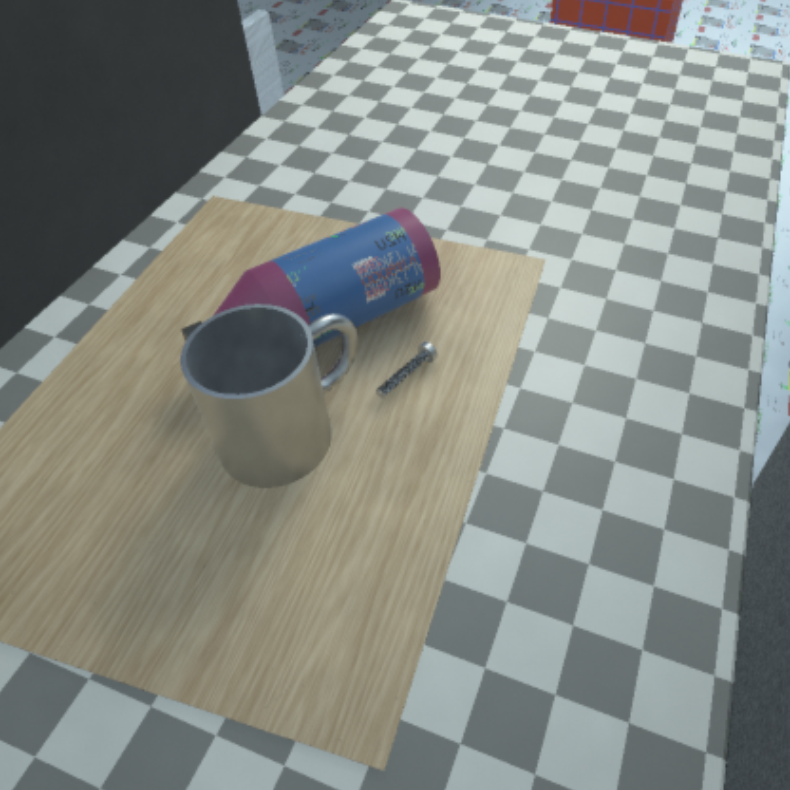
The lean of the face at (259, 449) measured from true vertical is 0 degrees.
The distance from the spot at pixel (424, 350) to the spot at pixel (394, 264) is 65 mm.
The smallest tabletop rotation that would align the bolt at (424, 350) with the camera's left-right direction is 47 degrees.
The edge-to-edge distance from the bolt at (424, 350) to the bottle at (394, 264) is 37 mm.
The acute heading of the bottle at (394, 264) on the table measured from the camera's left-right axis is 33 degrees.
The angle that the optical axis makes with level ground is 51 degrees.
